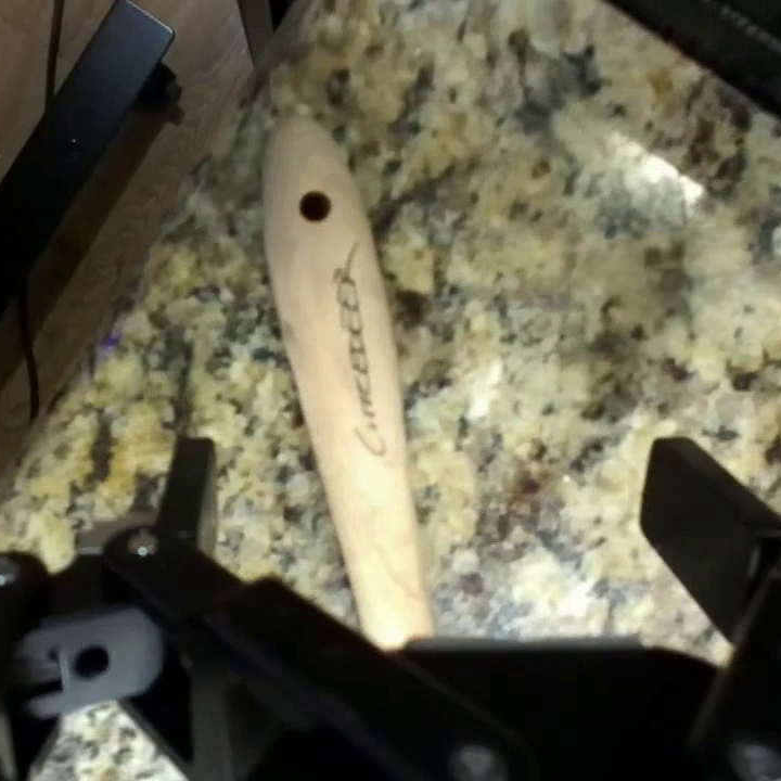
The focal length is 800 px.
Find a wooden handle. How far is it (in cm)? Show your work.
Pixel: (318, 240)
Edges: (299, 393), (396, 370)
Span in pixels = √((396 - 299)² + (393 - 370)²) = 100 px
Real span ≈ 2.0 cm
Depth = focal length × real span / span in pixels = 800 × 2.0 / 100 = 16.0 cm
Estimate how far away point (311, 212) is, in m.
0.159
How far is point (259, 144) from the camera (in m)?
0.173
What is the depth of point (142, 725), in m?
0.112
